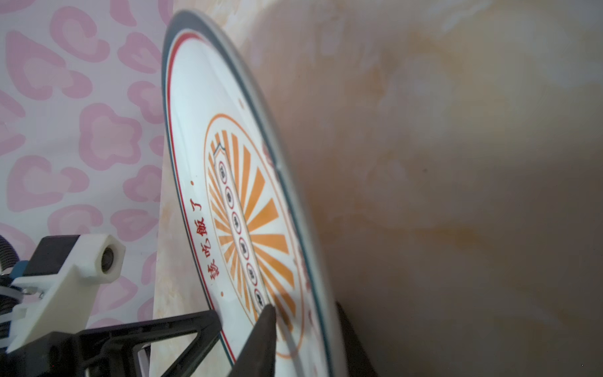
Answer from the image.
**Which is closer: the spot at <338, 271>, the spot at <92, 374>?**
The spot at <338, 271>.

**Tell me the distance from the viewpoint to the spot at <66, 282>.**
15.0 cm.

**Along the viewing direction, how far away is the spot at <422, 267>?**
7.4 cm.

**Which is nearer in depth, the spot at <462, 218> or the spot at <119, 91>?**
The spot at <462, 218>.

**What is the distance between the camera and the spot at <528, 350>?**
5.7 cm.

